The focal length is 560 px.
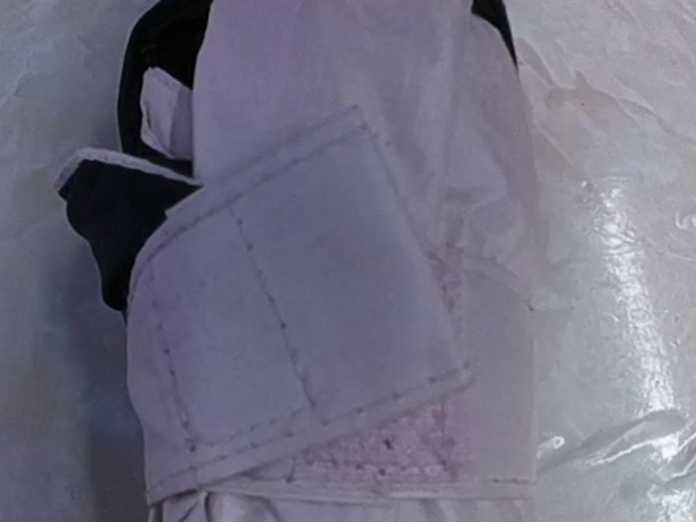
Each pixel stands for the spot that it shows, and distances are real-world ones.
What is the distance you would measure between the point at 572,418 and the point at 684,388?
3.0cm

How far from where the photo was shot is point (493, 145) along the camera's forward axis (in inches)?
3.22

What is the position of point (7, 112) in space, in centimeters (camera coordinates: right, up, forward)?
(-11.8, 5.3, 16.5)

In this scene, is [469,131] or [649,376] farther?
[649,376]

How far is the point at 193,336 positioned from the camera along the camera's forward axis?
69 mm

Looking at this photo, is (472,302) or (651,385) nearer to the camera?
(472,302)

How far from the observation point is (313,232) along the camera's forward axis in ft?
0.228

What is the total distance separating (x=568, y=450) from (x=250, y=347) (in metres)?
0.080

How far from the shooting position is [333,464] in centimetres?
6.0

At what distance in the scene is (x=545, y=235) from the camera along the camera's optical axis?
129 millimetres

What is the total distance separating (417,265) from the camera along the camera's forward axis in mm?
66

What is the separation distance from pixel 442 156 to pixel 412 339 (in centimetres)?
2.8

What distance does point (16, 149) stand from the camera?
6.20 inches

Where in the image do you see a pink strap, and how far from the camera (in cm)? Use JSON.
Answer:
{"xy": [299, 339], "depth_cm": 6.6}

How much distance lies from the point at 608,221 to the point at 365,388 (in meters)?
0.098

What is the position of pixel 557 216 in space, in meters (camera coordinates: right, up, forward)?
(0.052, 0.011, 0.133)

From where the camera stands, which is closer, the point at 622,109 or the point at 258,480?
the point at 258,480

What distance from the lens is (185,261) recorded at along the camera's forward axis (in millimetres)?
73
